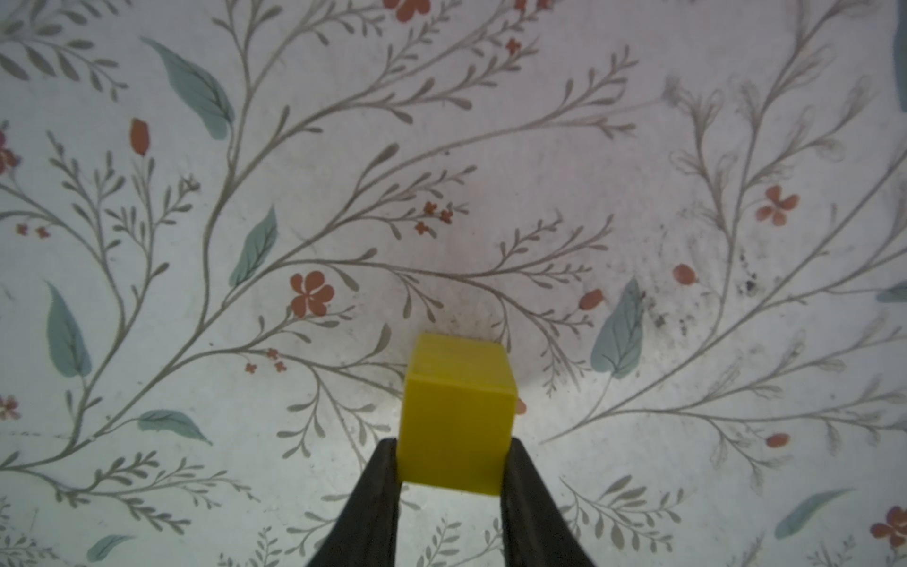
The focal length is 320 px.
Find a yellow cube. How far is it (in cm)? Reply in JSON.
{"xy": [461, 386], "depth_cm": 8.0}
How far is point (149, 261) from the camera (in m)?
0.106
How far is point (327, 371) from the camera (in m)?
0.113
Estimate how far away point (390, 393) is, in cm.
11.4
